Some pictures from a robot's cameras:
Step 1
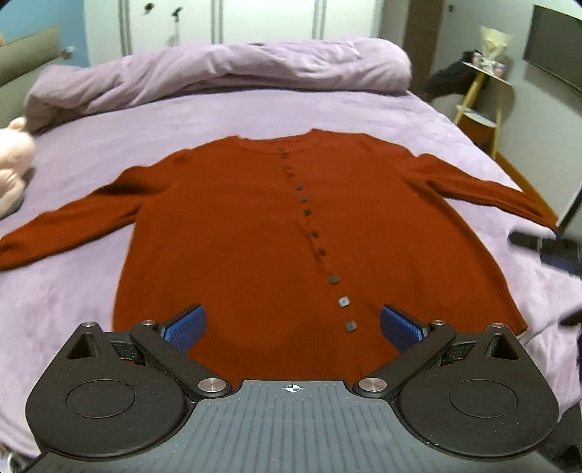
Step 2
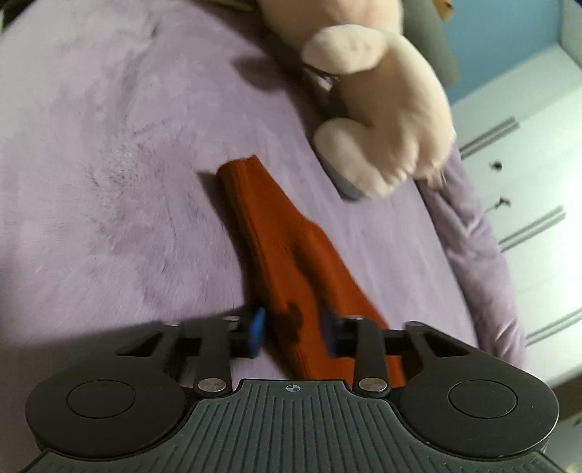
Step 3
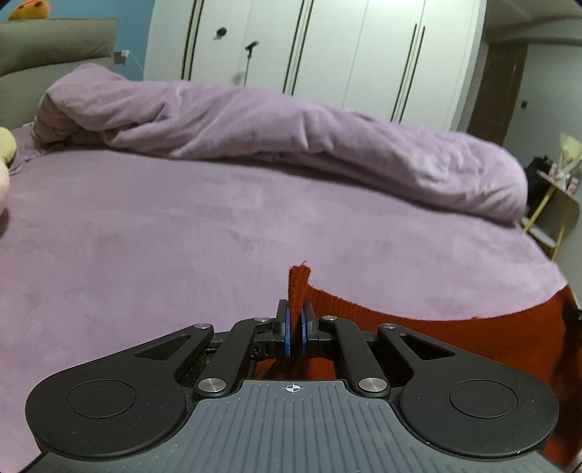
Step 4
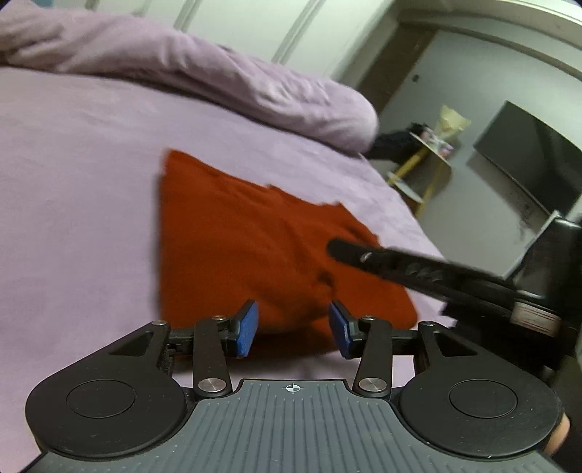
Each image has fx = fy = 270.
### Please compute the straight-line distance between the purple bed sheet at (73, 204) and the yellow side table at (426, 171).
~2366 mm.

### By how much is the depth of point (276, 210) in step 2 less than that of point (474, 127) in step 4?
1502 mm.

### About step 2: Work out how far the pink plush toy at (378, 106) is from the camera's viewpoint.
~277 mm.

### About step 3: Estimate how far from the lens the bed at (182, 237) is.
~358 mm.

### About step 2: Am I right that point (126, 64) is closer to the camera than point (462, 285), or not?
Yes.

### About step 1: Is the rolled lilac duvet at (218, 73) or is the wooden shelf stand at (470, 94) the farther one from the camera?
The wooden shelf stand.

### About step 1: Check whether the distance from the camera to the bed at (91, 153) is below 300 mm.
No.

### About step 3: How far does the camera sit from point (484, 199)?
~603 mm.

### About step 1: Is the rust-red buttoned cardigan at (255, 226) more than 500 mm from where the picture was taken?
No.

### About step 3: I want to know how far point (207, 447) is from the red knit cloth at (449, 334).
~156 mm.

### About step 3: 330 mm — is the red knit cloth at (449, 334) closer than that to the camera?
Yes.

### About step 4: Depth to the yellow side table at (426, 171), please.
~2060 mm.

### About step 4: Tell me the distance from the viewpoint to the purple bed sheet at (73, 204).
~212 mm.

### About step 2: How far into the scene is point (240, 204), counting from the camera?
~161 mm.

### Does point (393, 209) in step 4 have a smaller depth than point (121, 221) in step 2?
No.

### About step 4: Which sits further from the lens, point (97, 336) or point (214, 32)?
Point (214, 32).

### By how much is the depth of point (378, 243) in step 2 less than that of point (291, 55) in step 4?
1349 mm.

